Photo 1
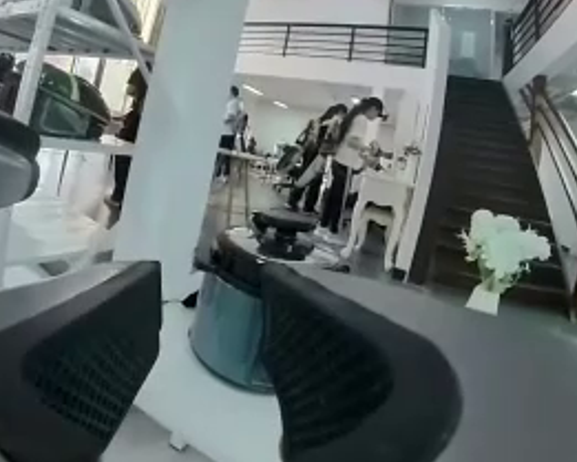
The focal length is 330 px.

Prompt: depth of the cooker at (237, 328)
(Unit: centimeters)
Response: 55

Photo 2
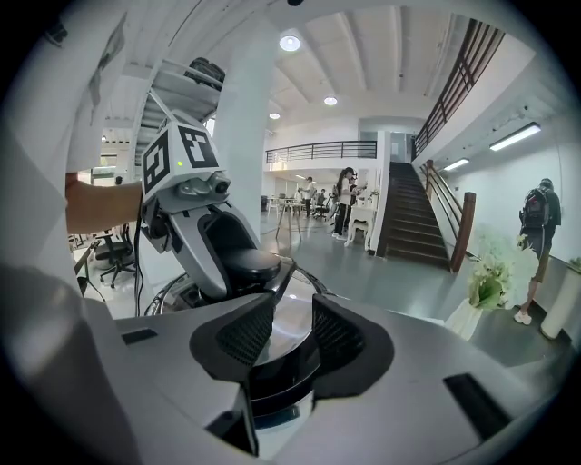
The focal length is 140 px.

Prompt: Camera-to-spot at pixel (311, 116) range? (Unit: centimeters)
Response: 592

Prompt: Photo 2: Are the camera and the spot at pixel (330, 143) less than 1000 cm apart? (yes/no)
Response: yes

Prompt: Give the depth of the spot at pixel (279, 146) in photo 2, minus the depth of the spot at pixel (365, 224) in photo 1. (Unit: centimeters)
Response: 356

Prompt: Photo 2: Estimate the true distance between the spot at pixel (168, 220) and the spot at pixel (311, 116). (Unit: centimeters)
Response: 821

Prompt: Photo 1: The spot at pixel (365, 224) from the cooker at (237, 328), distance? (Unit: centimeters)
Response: 302

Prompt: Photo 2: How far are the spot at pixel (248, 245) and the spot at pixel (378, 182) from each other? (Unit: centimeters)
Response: 272

